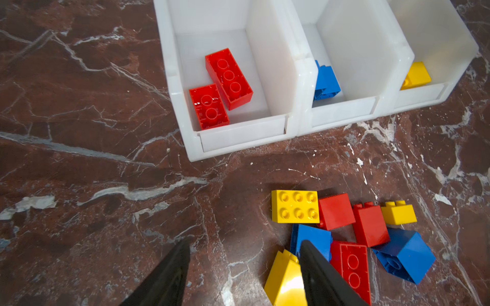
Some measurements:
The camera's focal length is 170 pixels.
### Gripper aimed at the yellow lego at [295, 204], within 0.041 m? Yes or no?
No.

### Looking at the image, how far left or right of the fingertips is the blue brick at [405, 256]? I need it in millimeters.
Right by 173 mm.

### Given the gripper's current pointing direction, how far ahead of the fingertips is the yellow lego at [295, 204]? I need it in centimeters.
8.1 cm.

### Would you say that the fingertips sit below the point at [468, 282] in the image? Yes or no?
No.

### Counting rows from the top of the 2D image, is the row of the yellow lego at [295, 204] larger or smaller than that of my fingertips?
Smaller.

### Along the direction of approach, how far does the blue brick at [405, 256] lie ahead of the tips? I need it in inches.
2.1 in.

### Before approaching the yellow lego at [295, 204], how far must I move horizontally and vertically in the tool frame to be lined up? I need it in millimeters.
Right by 57 mm / down by 44 mm.

